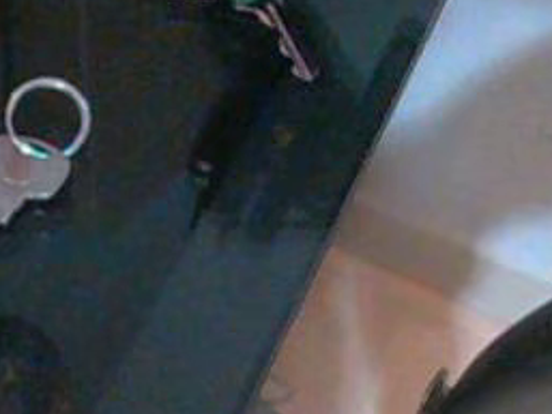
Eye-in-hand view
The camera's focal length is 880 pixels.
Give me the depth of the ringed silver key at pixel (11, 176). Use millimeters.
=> About 243 mm
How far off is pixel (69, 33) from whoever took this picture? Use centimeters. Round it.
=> About 27 cm
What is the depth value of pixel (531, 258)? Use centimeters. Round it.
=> About 91 cm
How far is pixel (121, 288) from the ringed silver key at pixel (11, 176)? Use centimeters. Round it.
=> About 4 cm
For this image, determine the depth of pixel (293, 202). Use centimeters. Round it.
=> About 26 cm
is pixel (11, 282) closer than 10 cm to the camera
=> No
